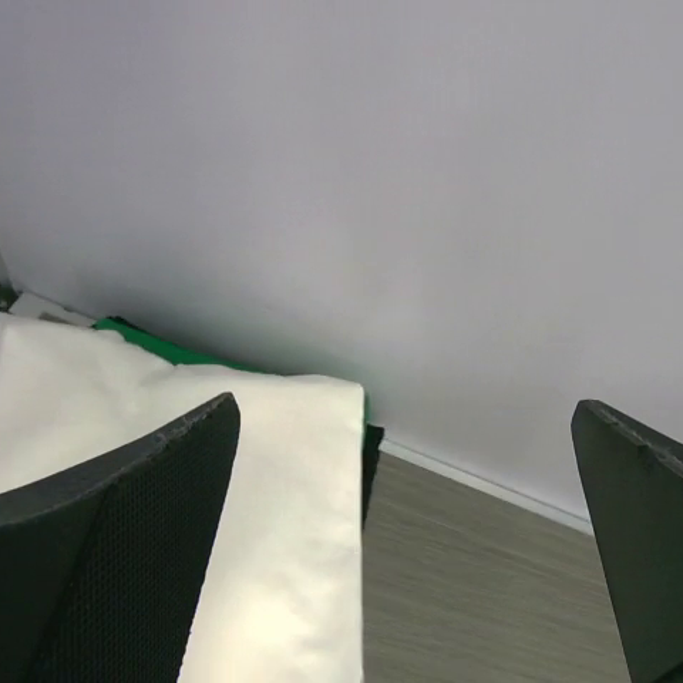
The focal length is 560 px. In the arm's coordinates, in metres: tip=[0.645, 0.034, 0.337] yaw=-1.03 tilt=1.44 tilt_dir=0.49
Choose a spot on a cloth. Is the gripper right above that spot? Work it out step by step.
Cloth: at (60, 394)
Where the gripper would land: (263, 564)
Gap right in the image ≈ -0.133 m
Gap up in the image ≈ 0.091 m
Image right, in the arm's axes = (cos(yaw), sin(yaw)) = (cos(-1.03), sin(-1.03)) = (0.515, -0.857)
Image up, in the arm's axes = (-sin(yaw), cos(yaw)) = (0.857, 0.515)
Move = gap right × image right + gap up × image up = -0.133 × (0.515, -0.857) + 0.091 × (0.857, 0.515) = (0.009, 0.161) m
New position = tip + move = (0.645, 0.034) + (0.009, 0.161) = (0.654, 0.195) m
Distance to move = √(0.009² + 0.161²) = 0.161 m
Lined up (within 0.02 m)? 0.161 ≥ 0.02, so no
